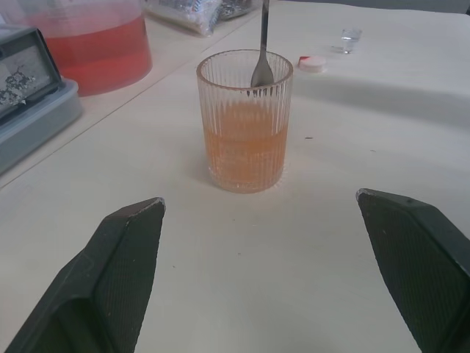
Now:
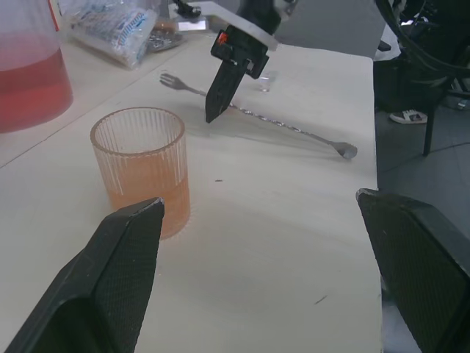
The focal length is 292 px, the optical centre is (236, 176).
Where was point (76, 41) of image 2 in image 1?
[149, 13]
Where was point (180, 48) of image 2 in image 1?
[250, 15]
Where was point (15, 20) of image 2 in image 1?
out of view
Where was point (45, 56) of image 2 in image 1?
[130, 19]
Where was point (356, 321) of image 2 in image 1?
out of view
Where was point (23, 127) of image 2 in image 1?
[110, 90]
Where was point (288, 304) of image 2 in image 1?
hidden
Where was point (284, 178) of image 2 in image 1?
[381, 138]
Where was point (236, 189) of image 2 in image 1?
[328, 148]
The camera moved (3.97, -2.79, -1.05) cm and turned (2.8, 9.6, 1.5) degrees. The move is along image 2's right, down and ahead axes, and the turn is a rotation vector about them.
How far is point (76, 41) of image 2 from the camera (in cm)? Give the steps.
Same point in image 1: (149, 13)
Lens distortion: small
Corrected for the turn = (149, 13) rotated by (-2.8, -9.6, -1.5) degrees = (91, 24)
Disparity in y = 24 − 41 = -17 px
Pixels from centre = 24 − 176 = -152 px
Depth = (focal length × move down − pixels from centre × move ahead) ÷ disparity = (292 × (-2.79) − (-152) × (-1.05)) ÷ (-17) = (-814.68 − 159.6) ÷ (-17) = -974.28 ÷ (-17) = 57.3 cm
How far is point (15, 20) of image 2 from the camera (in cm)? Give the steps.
Same point in image 1: out of view, so can't triangulate
Estimated depth ≈ 32.0 cm
